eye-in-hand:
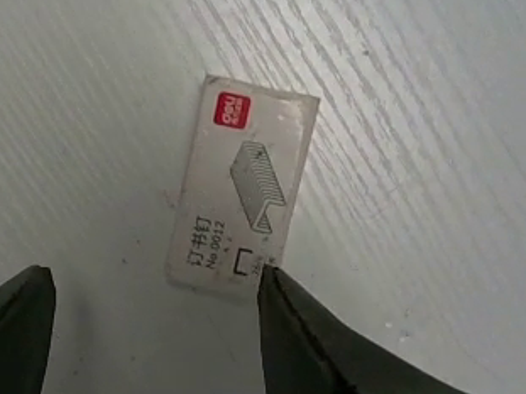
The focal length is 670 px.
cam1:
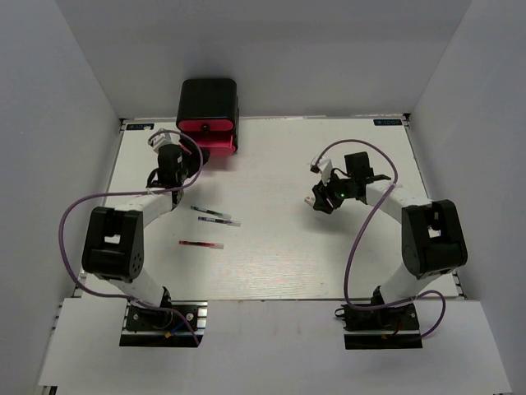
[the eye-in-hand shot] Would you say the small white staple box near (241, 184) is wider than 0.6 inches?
yep
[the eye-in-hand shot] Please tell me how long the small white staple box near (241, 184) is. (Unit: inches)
2.1 inches
